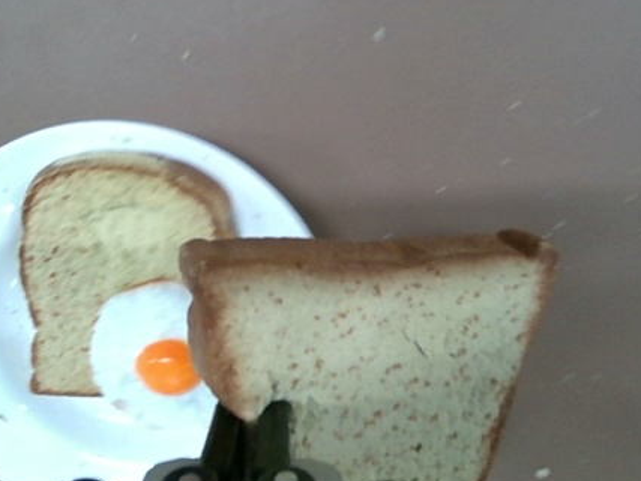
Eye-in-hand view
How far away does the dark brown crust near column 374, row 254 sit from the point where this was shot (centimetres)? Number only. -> 17.5
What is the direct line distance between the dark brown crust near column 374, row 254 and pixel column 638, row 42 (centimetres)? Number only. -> 22.4
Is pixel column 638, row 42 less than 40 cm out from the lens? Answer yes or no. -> Yes
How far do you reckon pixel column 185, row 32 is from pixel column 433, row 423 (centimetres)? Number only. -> 22.3
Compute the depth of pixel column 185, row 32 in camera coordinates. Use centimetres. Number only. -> 29.3
